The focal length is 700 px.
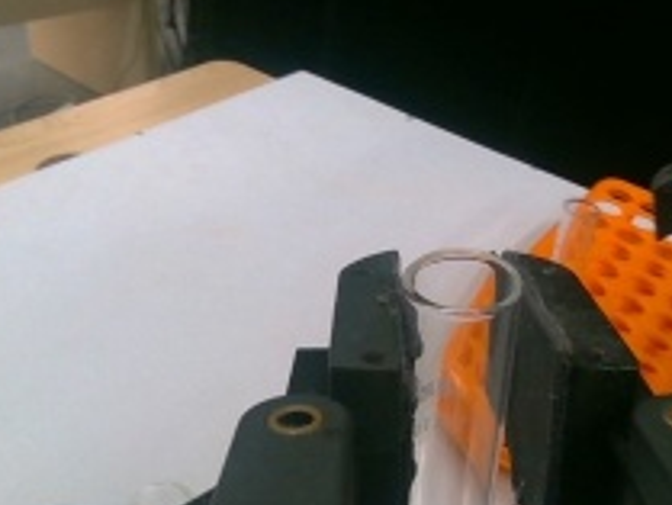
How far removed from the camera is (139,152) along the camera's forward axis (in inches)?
20.83

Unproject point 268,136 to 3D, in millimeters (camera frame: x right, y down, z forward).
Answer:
(-53, -92, 570)

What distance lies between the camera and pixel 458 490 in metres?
0.093

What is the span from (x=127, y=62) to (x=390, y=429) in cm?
199.7

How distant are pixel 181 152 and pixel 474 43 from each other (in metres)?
0.828

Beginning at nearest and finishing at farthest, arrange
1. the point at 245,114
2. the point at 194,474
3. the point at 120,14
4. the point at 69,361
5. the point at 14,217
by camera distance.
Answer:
the point at 194,474
the point at 69,361
the point at 14,217
the point at 245,114
the point at 120,14

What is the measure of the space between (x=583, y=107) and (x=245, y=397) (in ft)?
3.094

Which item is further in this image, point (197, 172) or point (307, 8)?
point (307, 8)

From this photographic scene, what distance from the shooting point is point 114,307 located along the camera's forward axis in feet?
1.272

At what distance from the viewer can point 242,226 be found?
18.17 inches

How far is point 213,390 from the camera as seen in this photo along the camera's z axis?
0.344m

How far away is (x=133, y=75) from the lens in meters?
1.922

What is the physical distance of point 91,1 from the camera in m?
1.777

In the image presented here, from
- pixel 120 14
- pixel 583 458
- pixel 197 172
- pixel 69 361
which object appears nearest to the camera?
pixel 583 458

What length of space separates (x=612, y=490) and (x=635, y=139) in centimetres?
110.8

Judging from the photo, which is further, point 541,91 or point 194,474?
point 541,91

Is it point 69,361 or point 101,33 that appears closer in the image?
point 69,361

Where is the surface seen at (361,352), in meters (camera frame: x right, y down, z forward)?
(0.003, 0.012, 0.081)

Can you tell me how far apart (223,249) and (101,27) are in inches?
67.20

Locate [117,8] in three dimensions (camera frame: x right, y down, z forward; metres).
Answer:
(-0.552, -0.618, 1.842)

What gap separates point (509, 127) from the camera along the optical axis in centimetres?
122.5

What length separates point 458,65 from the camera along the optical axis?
126.5cm

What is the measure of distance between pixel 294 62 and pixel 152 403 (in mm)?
1298
